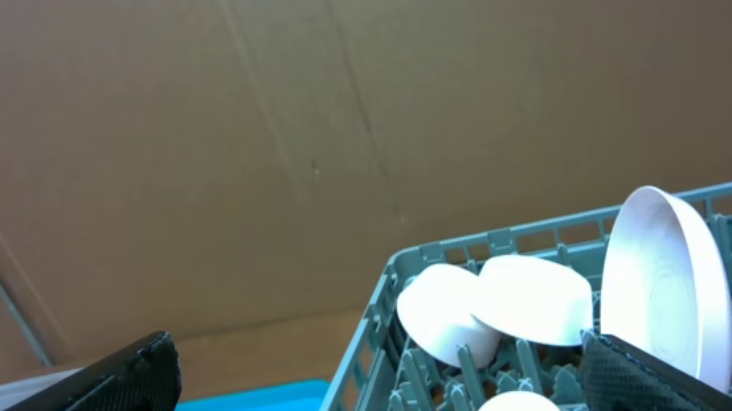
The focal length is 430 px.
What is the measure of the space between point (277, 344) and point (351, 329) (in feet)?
0.418

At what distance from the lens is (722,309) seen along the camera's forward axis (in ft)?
0.690

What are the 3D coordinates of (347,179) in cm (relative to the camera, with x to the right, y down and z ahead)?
(-2.7, -3.9, 63.9)

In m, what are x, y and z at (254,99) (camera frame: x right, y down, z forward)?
(-0.161, -0.154, 0.629)

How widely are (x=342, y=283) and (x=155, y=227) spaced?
13.40 inches

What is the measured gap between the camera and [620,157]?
0.544 metres

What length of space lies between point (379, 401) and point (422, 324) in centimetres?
8.8

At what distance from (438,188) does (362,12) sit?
25.8cm

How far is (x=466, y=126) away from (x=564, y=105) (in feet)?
0.413

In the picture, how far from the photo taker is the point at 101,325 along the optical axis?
86.9 cm

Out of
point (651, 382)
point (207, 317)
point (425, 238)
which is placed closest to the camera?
point (651, 382)

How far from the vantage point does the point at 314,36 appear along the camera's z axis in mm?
577

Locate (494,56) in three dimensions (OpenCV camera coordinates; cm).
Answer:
(16.3, -19.0, 53.6)

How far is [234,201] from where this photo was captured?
2.286 ft

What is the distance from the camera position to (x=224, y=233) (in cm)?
72.3

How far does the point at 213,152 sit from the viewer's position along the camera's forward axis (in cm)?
67.5

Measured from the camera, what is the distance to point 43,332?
91.8 centimetres

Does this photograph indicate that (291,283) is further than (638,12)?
Yes

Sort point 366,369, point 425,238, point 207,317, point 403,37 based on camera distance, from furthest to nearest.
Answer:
point 207,317 > point 425,238 > point 403,37 > point 366,369

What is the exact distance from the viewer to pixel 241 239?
2.361ft

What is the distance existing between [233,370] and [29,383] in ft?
0.882

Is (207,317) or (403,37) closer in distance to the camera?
(403,37)

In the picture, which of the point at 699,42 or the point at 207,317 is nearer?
the point at 699,42
